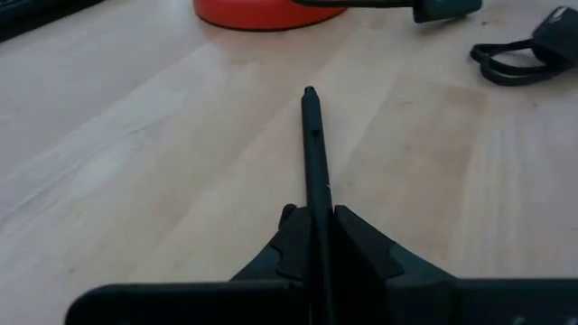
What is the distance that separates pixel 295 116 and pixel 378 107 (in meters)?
0.04

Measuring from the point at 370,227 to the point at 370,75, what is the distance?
0.318ft

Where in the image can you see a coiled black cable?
(523, 55)

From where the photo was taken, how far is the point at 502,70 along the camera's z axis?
14.9 cm

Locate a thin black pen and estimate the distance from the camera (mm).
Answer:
(312, 154), 114 mm

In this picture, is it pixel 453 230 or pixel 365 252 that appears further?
pixel 453 230

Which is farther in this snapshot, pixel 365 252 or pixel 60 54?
pixel 60 54

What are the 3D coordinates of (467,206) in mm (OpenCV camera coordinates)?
(63, 15, 104)

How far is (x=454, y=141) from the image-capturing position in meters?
0.12

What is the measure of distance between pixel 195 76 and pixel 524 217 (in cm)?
16.1

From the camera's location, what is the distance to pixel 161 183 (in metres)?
0.12

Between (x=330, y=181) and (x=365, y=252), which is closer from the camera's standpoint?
(x=365, y=252)

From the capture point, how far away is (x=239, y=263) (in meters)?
0.10

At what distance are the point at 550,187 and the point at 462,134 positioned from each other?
1.40 inches

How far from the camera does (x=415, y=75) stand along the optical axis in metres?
0.15

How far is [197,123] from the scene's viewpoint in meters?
0.14

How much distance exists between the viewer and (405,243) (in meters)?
0.10

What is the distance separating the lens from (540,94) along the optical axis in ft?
0.46

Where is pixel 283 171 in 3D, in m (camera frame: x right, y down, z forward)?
(-0.003, 0.002, 0.117)
